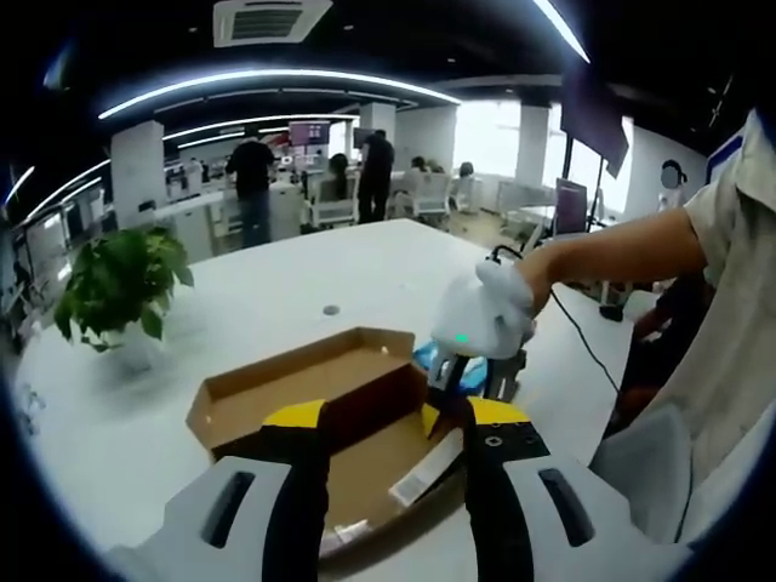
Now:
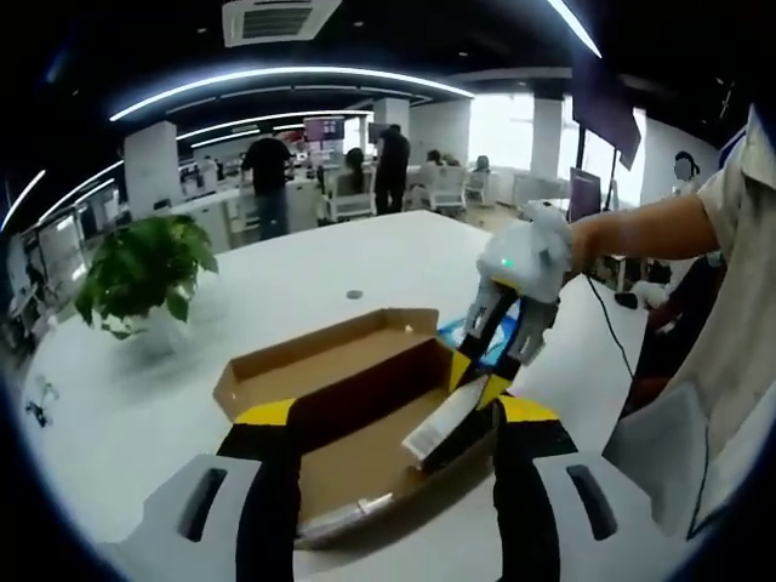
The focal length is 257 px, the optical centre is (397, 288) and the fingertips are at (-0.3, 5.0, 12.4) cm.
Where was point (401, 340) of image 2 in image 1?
[378, 362]
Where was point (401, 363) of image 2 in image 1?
[376, 388]
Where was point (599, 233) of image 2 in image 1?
[571, 257]
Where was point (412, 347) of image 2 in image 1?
[389, 372]
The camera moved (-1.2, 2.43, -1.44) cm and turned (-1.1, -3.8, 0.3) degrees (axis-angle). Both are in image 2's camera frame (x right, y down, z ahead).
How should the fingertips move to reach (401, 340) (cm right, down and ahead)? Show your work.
Match in image 1: (378, 362)
Lens distortion: too large to triangulate
Depth ≈ 38.5 cm
Right of the camera = (x - centre x) × depth / focal length = (401 - 397) × 38.5 / 257 = 0.6 cm
Down from the camera = (y - centre y) × depth / focal length = (340 - 288) × 38.5 / 257 = 7.8 cm
From the fingertips = (right, down, depth) - fingertips = (0.6, 7.8, 38.5) - (-0.3, 5.0, 12.4) = (0.9, 2.8, 26.1) cm
Would closing now pinch that exact spot? no
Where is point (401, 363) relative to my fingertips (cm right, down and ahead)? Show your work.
Match in image 1: (376, 388)
Lens distortion: too large to triangulate
Depth ≈ 33.4 cm
Right of the camera ≈ 0.6 cm
Down from the camera ≈ 9.9 cm
From the fingertips = (right, down, depth) - fingertips = (0.6, 9.9, 33.4) - (-0.3, 5.0, 12.4) = (0.9, 4.9, 21.0) cm
Would closing now pinch that exact spot? no
